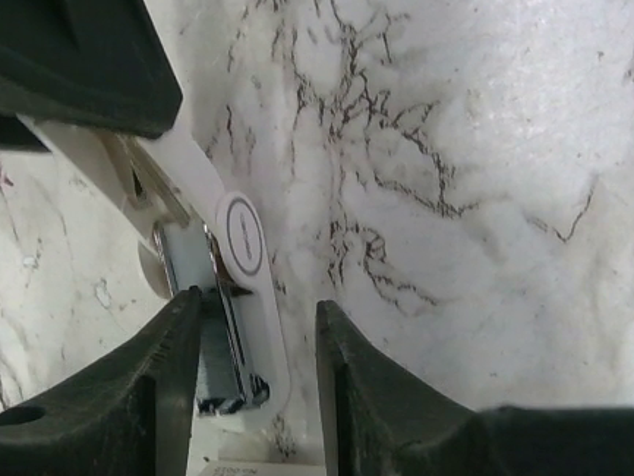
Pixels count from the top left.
Which one is farther, camera-wise: the spot at (13, 356) or the spot at (161, 95)?
[1] the spot at (161, 95)
[2] the spot at (13, 356)
2
Which one is farther, camera-wise: the spot at (541, 16) or the spot at (62, 10)?
[1] the spot at (62, 10)
[2] the spot at (541, 16)
2
Which one is farther, camera-wise: the spot at (30, 38) or the spot at (628, 363)?
[1] the spot at (628, 363)
[2] the spot at (30, 38)
1
Can you tell how far the spot at (463, 66) is from the camera?
[1] 6.9 cm
[2] 15.0 cm
[3] 10.1 cm
2
Could you work out the distance between the spot at (628, 363) and the spot at (463, 66)?
[1] 8.4 cm
[2] 21.7 cm
[3] 5.3 cm
[4] 13.5 cm
1
Can you estimate how far the spot at (161, 95) is from the spot at (541, 16)?
[1] 9.6 cm
[2] 5.2 cm
1
